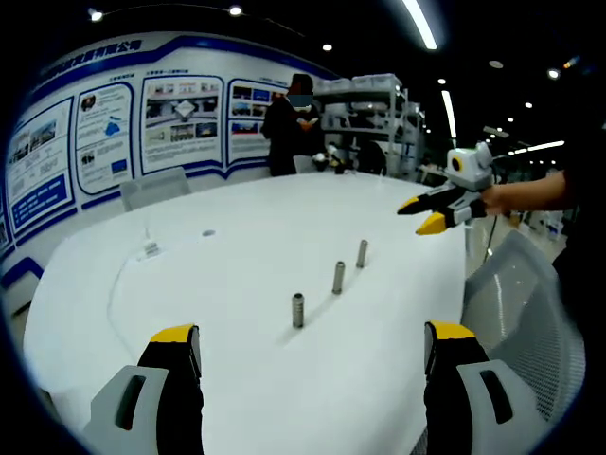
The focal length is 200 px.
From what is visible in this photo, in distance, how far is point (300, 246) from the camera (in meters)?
0.466

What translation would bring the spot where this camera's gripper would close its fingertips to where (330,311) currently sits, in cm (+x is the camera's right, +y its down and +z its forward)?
(3.0, 6.0, 17.0)

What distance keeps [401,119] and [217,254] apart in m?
2.990

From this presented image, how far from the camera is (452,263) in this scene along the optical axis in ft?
1.309

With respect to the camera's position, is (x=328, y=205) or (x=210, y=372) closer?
(x=210, y=372)

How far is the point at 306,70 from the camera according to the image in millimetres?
2413

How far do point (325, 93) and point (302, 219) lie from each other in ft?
8.744

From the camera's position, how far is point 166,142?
1.492 metres

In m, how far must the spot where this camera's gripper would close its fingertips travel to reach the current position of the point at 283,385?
0.128

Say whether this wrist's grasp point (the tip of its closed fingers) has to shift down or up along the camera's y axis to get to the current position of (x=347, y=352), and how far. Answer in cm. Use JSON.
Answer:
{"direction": "down", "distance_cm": 9.2}

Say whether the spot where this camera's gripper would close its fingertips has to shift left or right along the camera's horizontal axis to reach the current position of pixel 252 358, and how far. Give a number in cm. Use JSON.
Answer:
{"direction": "left", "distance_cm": 7.2}

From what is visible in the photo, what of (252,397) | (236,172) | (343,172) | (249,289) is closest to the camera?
(252,397)

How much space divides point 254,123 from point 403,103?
6.841 ft

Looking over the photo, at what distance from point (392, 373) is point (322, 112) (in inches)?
137.18

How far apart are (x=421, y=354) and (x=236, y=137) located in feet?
8.206

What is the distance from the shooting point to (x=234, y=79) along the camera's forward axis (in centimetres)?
172.8

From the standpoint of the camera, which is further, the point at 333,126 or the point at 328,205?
the point at 333,126

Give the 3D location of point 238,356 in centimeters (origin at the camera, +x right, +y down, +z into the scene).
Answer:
(-8.7, 15.3, 20.2)

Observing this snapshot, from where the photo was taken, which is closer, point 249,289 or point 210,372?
point 210,372

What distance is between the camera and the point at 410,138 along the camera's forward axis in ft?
9.095

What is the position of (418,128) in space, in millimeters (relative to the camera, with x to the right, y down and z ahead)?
(1857, -1755, 2693)

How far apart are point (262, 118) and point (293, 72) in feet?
3.154

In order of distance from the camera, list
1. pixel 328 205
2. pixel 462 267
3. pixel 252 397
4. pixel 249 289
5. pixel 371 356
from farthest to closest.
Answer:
pixel 328 205 > pixel 462 267 > pixel 249 289 > pixel 371 356 > pixel 252 397

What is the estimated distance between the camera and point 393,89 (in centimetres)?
176.3

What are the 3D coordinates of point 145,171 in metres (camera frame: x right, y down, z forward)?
(-1.613, -0.604, 1.422)

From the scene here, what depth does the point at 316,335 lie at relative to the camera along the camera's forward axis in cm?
24.4

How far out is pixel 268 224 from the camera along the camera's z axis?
57.9 centimetres
